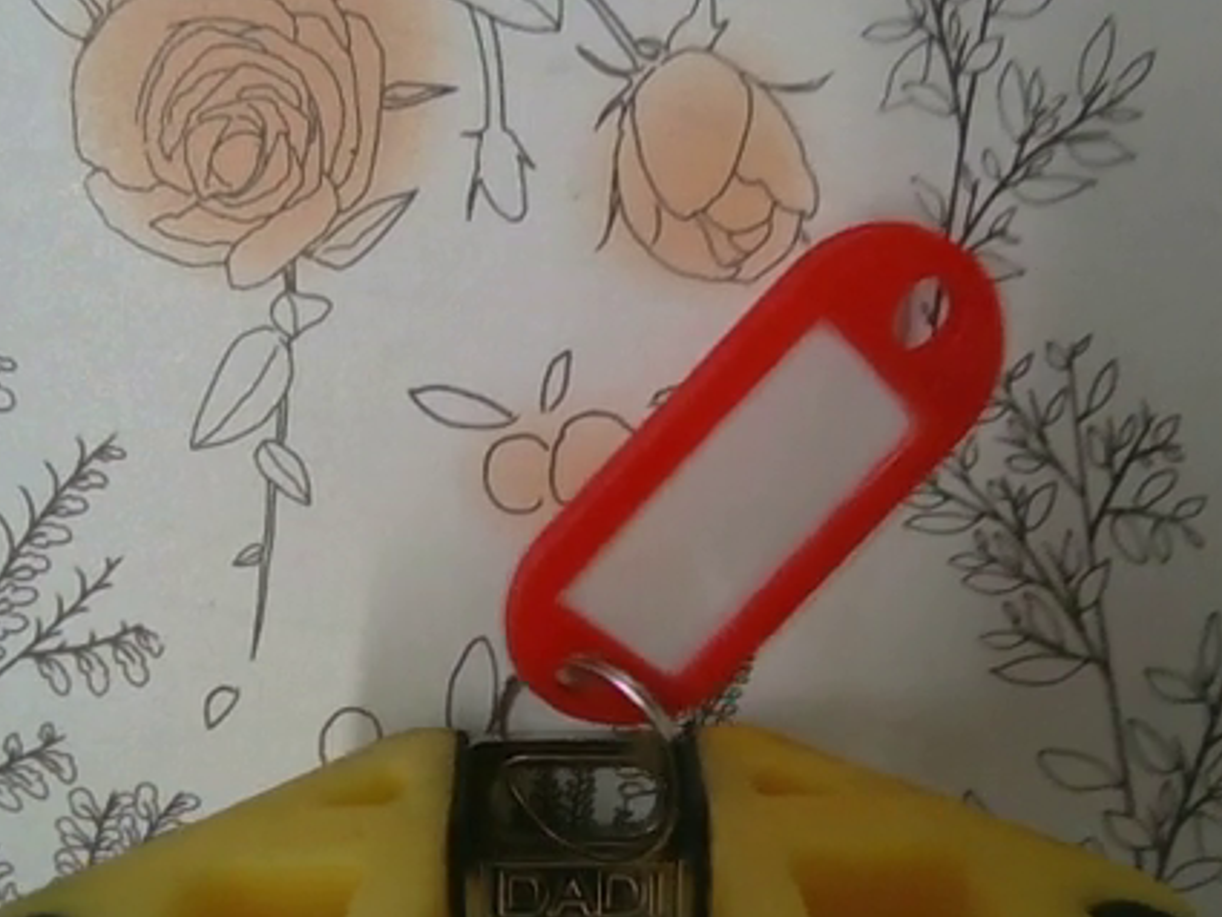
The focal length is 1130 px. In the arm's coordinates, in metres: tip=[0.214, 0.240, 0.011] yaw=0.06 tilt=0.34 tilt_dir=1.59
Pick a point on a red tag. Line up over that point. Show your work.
Red tag: pixel (769, 492)
Going straight down, the gripper lands at: (573, 767)
Gap right in the picture ≈ 0.016 m
Gap up in the picture ≈ 0.024 m
Picture right, in the arm's axes = (cos(yaw), sin(yaw)) = (cos(0.06), sin(0.06)) = (0.998, 0.060)
Picture up, in the arm's axes = (-sin(yaw), cos(yaw)) = (-0.060, 0.998)
Move = gap right * picture right + gap up * picture up = 0.016 * (0.998, 0.060) + 0.024 * (-0.060, 0.998) = (0.015, 0.025) m
Goal = tip + move = (0.214, 0.240) + (0.015, 0.025) = (0.229, 0.265) m
Distance to move = sqrt(0.015^2 + 0.025^2) = 0.029 m
Already lined up (within 0.02 m)? 0.029 >= 0.02, so no
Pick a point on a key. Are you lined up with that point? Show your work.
Key: pixel (582, 912)
Going straight down, the gripper lands at: (573, 767)
Gap right in the picture ≈ 0.000 m
Gap up in the picture ≈ -0.013 m
Picture right, in the arm's axes = (cos(yaw), sin(yaw)) = (cos(0.06), sin(0.06)) = (0.998, 0.060)
Picture up, in the arm's axes = (-sin(yaw), cos(yaw)) = (-0.060, 0.998)
Move = gap right * picture right + gap up * picture up = 0.000 * (0.998, 0.060) + (-0.013) * (-0.060, 0.998) = (0.001, -0.013) m
Goal = tip + move = (0.214, 0.240) + (0.001, -0.013) = (0.215, 0.227) m
Distance to move = sqrt(0.001^2 + (-0.013)^2) = 0.013 m
Lined up (within 0.02 m)? 0.013 < 0.02, so yes
